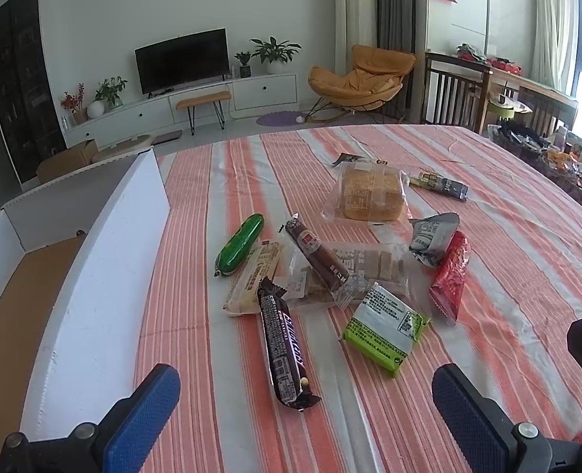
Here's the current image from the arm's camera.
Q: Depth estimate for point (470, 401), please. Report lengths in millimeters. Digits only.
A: 69
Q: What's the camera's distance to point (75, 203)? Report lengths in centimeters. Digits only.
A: 36
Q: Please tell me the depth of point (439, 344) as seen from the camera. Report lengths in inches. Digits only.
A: 9
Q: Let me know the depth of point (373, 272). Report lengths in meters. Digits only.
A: 0.26
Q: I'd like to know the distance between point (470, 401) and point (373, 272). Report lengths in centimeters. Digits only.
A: 20
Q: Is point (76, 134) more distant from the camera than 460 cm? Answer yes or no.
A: No
